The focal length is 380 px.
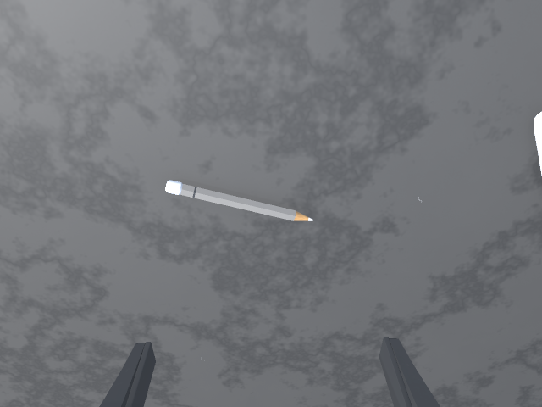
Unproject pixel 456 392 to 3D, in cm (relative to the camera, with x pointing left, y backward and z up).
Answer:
(-16.4, -33.5, -16.6)

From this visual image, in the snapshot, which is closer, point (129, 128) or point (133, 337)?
point (129, 128)

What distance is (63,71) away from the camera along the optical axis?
18.7cm

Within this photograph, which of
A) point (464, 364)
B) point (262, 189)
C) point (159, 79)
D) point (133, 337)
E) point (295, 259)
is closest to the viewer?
point (159, 79)

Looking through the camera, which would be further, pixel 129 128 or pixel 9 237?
pixel 9 237

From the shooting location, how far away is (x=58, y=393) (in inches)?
12.65

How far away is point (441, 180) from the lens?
0.22 meters

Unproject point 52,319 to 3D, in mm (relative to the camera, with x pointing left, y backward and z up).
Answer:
(158, -276, -84)

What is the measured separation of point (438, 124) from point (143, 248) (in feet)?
0.63

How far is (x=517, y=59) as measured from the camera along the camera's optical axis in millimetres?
190

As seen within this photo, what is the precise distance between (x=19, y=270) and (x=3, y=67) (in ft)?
0.44

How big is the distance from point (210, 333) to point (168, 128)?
0.16m

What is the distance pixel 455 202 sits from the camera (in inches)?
9.16

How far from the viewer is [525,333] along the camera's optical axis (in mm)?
297

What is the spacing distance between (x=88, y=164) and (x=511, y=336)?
329 millimetres

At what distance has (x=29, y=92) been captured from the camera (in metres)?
0.19

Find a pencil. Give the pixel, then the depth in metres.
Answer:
[234, 201], 0.220 metres

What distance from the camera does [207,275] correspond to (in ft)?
0.85
